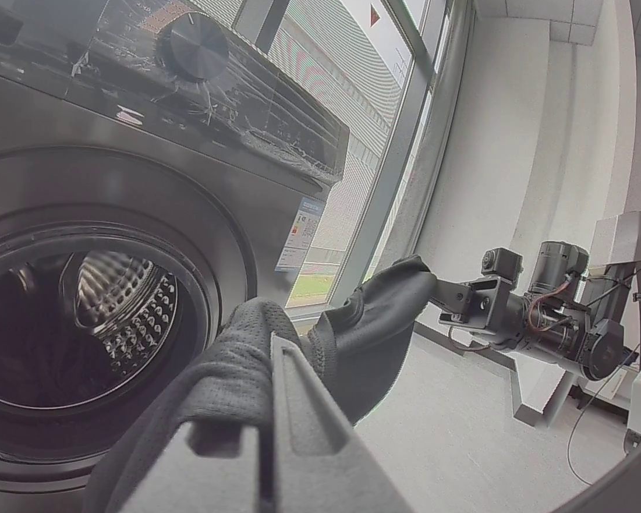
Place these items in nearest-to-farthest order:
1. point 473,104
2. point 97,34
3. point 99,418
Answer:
point 97,34
point 99,418
point 473,104

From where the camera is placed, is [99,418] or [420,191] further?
[420,191]

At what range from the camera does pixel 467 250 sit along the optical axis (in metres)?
2.332

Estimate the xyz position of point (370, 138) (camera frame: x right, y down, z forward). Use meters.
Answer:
(0.343, -0.741, 1.871)

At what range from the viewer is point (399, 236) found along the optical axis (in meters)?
2.237

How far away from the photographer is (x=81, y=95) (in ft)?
0.479

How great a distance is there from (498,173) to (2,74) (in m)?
2.720

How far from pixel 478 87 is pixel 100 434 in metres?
3.045

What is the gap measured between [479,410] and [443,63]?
2.399 meters

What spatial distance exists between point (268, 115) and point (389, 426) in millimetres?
1295

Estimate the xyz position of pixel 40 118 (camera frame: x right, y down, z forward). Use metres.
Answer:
(-0.186, -0.084, 0.132)

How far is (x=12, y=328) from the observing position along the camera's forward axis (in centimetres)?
34.5

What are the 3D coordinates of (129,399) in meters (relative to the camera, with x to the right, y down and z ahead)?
(-0.258, 0.220, 0.374)

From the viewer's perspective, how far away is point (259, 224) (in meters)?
0.361

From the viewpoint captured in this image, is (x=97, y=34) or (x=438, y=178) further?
(x=438, y=178)

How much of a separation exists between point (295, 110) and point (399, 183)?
190.3 centimetres

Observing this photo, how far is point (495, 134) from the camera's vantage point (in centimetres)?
222.2

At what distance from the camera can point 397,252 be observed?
2.237 meters

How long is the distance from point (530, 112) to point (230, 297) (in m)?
2.783

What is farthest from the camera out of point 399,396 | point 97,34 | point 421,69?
point 421,69

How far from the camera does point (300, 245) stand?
0.450 meters

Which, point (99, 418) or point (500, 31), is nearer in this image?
point (99, 418)

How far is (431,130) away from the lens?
7.020 ft
